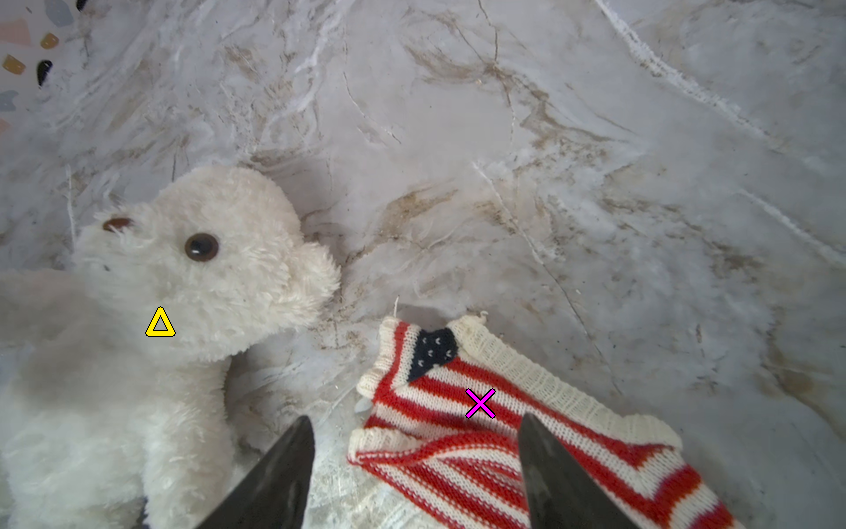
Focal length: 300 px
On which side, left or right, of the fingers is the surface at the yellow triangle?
left

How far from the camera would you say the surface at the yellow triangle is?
167 millimeters

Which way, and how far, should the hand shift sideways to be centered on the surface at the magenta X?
right 40 millimeters

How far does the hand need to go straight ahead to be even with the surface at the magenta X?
61 millimeters

